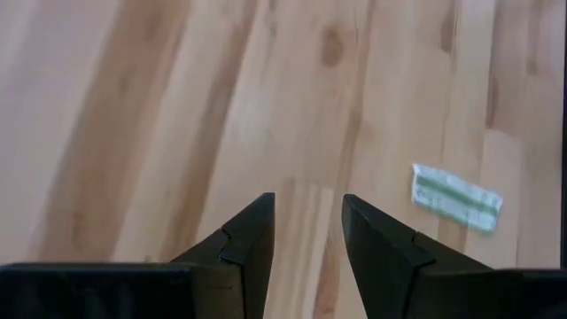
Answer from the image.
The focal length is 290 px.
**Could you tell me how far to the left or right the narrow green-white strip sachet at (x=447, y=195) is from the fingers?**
Right: 12.5 centimeters.

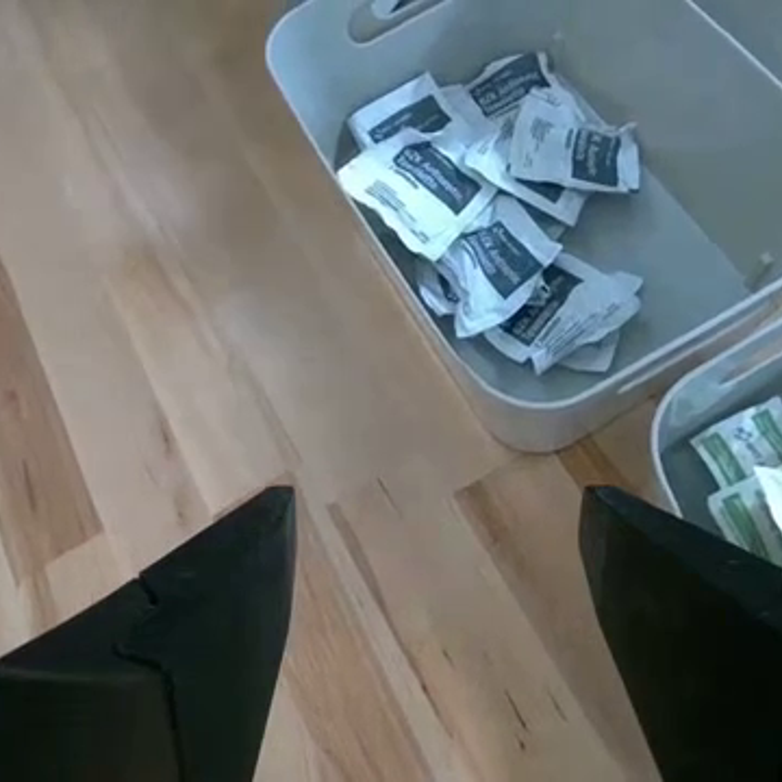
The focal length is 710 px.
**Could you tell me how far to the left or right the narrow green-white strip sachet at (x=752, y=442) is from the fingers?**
Right: 11.5 centimeters.

